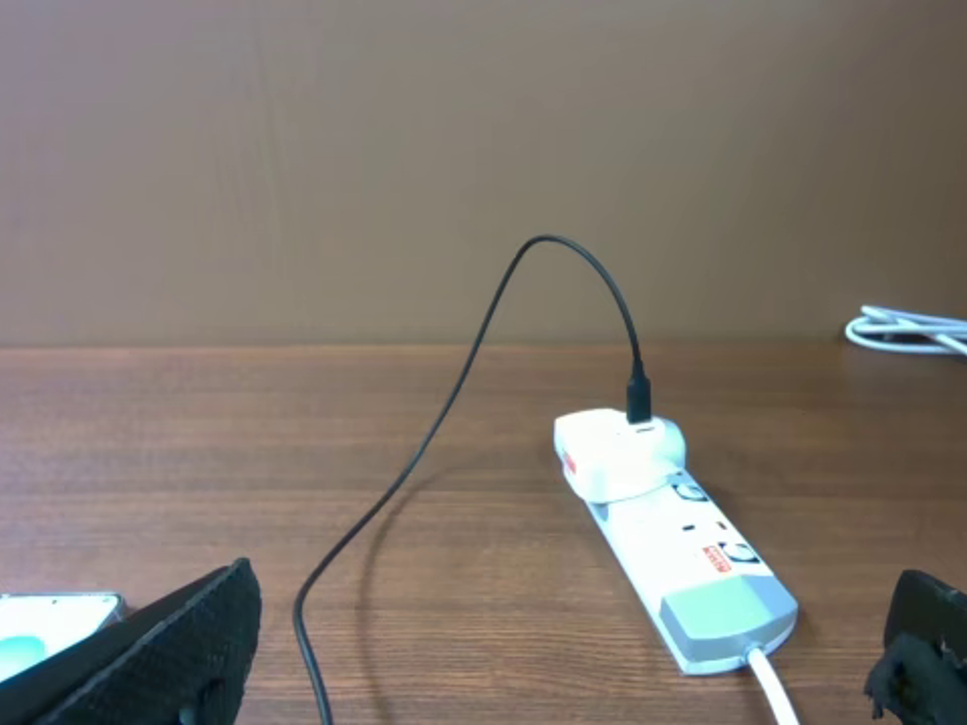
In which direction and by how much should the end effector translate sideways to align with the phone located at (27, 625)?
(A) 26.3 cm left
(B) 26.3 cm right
A
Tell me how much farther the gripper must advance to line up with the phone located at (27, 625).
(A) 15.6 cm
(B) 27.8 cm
A
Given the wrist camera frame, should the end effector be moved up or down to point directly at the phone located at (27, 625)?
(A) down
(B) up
A
